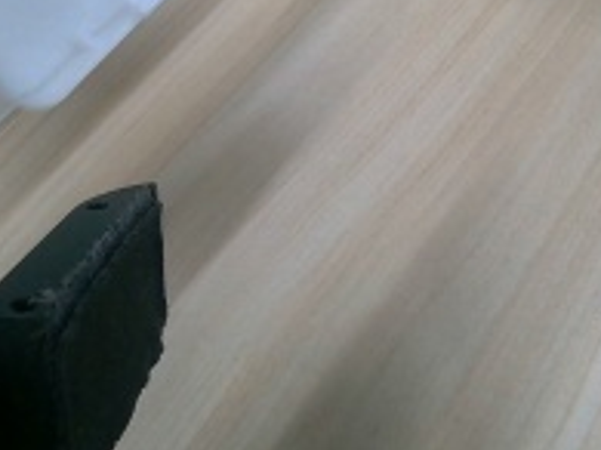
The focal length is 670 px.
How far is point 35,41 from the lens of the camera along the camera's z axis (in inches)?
4.15

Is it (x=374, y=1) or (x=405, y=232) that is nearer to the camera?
(x=405, y=232)

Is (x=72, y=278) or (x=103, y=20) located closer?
(x=72, y=278)

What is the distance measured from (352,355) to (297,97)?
66 millimetres

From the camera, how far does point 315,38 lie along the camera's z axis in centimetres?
17.5

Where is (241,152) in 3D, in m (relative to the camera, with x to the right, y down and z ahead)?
(-0.014, -0.018, 0.164)

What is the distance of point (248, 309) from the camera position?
0.496 feet

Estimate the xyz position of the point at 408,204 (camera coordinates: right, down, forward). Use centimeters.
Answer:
(2.6, -0.5, 16.0)

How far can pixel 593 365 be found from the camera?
14.8cm

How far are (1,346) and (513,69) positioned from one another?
0.146m

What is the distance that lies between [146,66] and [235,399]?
86mm

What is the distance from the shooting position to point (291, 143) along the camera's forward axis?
165 mm

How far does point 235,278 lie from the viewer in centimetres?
15.3

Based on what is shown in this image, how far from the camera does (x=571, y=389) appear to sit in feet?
0.480

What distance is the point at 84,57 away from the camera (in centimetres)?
11.0

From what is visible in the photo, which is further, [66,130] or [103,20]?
[66,130]

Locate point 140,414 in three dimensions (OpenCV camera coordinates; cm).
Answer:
(-3.3, 3.9, 14.3)

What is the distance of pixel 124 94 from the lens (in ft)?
0.553

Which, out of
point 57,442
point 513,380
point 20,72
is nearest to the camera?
point 57,442

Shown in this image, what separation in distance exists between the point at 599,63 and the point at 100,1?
0.131 metres

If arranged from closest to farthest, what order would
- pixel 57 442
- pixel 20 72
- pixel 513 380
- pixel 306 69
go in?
pixel 57 442 < pixel 20 72 < pixel 513 380 < pixel 306 69

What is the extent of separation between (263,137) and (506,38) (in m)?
0.072
